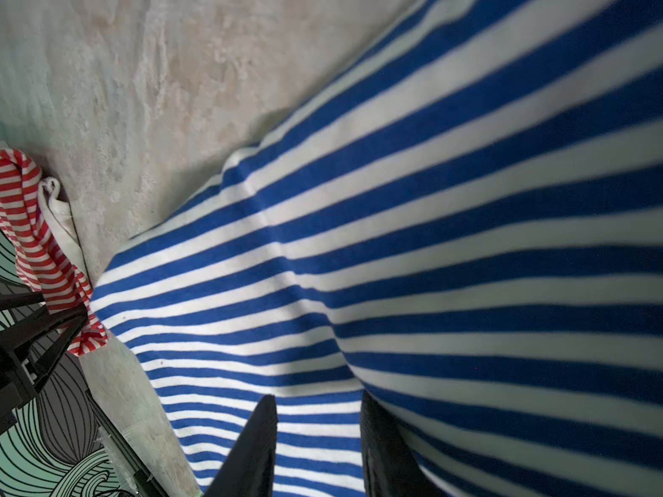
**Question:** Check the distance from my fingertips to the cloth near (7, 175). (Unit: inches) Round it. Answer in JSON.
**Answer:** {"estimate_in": 12}

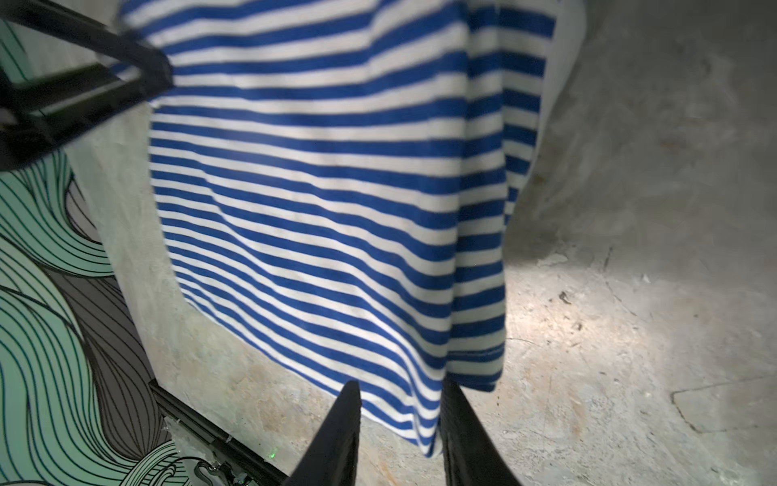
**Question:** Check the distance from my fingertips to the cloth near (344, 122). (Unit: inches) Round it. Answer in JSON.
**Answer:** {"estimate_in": 4}

